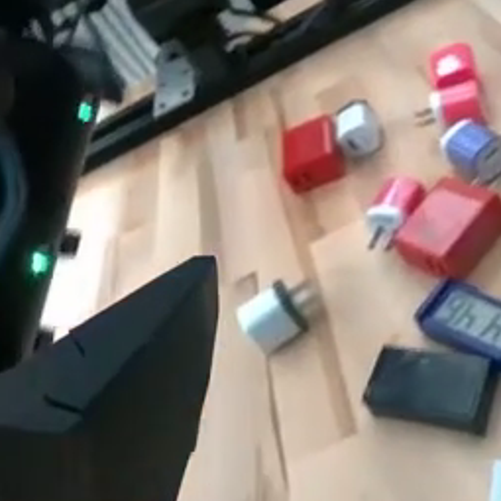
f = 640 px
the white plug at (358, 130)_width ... 37mm
